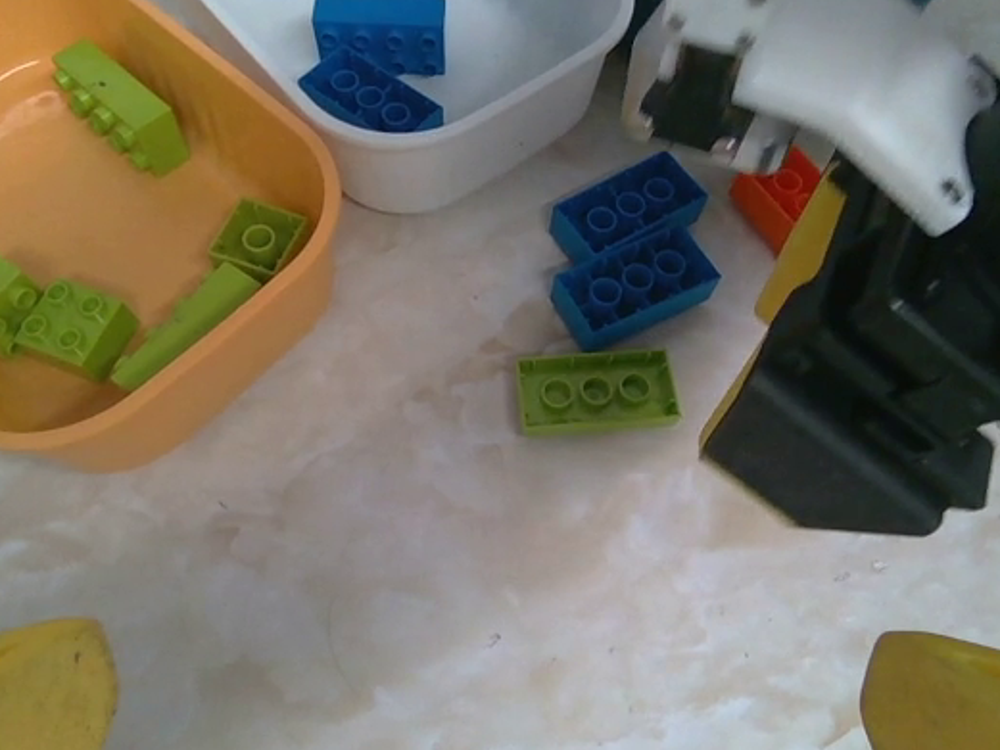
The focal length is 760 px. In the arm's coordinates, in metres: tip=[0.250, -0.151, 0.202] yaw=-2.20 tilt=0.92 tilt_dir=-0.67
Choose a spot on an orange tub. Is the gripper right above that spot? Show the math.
Orange tub: at (321, 238)
Going straight down, the gripper lands at: (459, 729)
Gap right in the picture ≈ -0.054 m
Gap up in the picture ≈ 0.156 m
Picture right, in the arm's axes = (cos(yaw), sin(yaw)) = (cos(-2.20), sin(-2.20)) = (-0.589, -0.808)
Picture up, in the arm's axes = (-sin(yaw), cos(yaw)) = (0.808, -0.589)
Move = gap right × picture right + gap up × picture up = -0.054 × (-0.589, -0.808) + 0.156 × (0.808, -0.589) = (0.158, -0.048) m
Goal = tip + move = (0.250, -0.151) + (0.158, -0.048) = (0.408, -0.199) m
Distance to move = √(0.158² + (-0.048)²) = 0.165 m
Lined up (within 0.02 m)? 0.165 ≥ 0.02, so no
